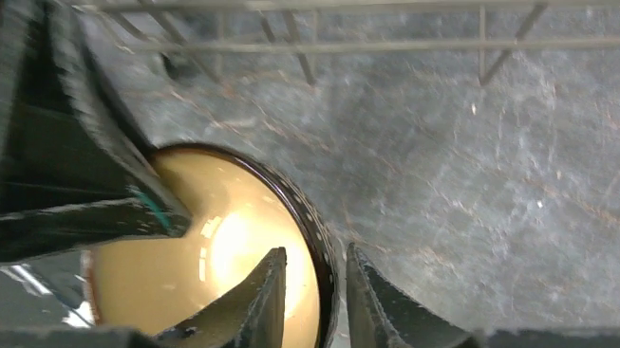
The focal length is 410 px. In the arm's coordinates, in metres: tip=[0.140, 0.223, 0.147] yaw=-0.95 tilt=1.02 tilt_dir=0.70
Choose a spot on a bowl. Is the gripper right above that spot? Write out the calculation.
Bowl: at (205, 256)
Where the gripper would land: (316, 255)
Offset right in the image ~ -0.056 m
Offset up in the image ~ 0.001 m
Image right, in the arm's axes = (cos(yaw), sin(yaw)) = (cos(-0.95), sin(-0.95)) = (0.582, -0.813)
Image up, in the arm's axes = (-sin(yaw), cos(yaw)) = (0.813, 0.582)
Move = offset right * image right + offset up * image up = -0.056 * (0.582, -0.813) + 0.001 * (0.813, 0.582) = (-0.032, 0.046) m
Goal = tip + move = (0.140, 0.223) + (-0.032, 0.046) = (0.108, 0.269) m
Length of the move = sqrt((-0.032)**2 + 0.046**2) = 0.056 m
Lined up (within 0.02 m)? 0.056 >= 0.02, so no
